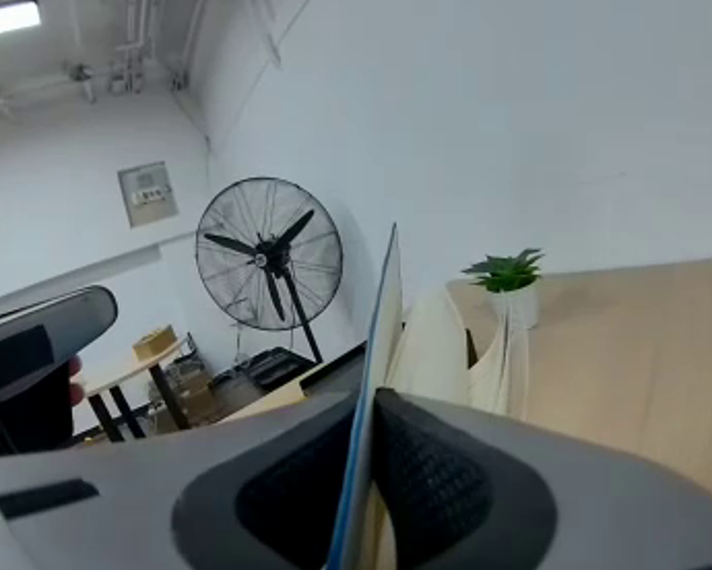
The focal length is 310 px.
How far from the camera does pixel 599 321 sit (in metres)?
0.485

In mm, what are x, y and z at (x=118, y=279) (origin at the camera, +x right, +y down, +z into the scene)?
(-2098, 11, 2445)

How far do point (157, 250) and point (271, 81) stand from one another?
190.9 centimetres

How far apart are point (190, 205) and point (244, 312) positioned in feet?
5.693

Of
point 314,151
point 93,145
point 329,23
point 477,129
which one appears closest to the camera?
point 477,129

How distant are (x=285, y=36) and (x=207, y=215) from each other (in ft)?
3.253

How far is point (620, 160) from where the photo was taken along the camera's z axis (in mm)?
527

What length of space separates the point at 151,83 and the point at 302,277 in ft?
8.558

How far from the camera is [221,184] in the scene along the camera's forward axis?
2.623 m

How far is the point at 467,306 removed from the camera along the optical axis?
805 millimetres

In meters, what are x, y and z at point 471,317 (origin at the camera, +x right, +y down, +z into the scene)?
(0.278, 0.082, 0.731)

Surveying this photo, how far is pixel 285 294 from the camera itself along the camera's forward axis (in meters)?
1.580

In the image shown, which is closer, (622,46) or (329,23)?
(622,46)

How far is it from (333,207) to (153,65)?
7.719 ft

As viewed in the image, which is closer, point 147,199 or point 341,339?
point 341,339

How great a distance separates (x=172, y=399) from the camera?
170.9 centimetres

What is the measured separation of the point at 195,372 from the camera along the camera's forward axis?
8.417 feet

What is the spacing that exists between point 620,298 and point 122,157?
3420 mm

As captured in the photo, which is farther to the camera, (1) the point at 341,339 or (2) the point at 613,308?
(1) the point at 341,339

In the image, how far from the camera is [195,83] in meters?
2.420

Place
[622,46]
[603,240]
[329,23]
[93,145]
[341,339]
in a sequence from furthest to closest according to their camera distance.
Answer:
[93,145], [341,339], [329,23], [603,240], [622,46]

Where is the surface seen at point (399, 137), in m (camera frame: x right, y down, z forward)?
(0.149, -0.515, 1.008)

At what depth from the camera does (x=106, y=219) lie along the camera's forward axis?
91.82 inches
